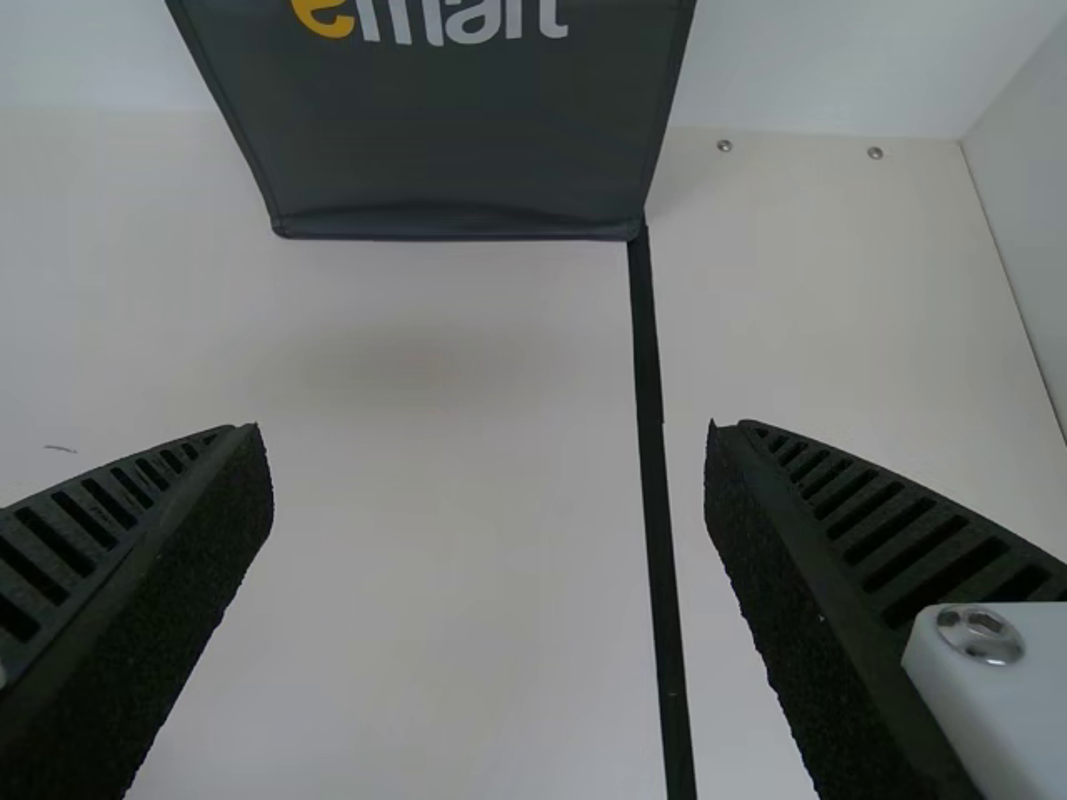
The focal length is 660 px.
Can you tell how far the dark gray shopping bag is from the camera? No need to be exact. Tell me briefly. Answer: The depth is 417 mm.
